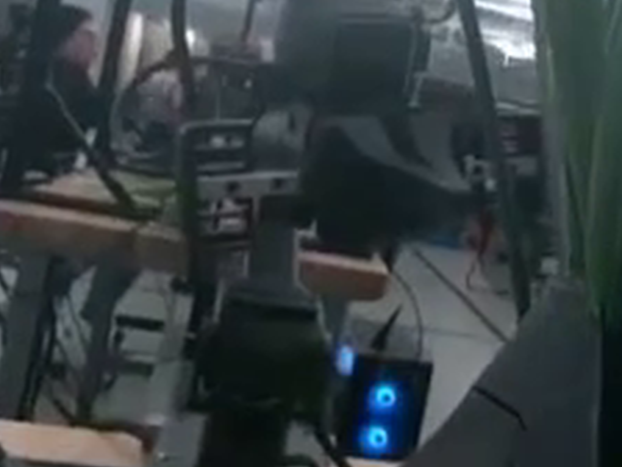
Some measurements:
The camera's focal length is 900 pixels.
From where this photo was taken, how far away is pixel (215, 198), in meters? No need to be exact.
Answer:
0.43
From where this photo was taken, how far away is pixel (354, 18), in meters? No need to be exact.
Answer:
0.44
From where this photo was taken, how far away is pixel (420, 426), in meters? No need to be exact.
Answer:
2.63
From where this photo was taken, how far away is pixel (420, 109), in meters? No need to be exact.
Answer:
0.42
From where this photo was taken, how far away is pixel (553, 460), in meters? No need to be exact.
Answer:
0.06
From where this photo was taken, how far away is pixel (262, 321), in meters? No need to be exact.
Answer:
0.60
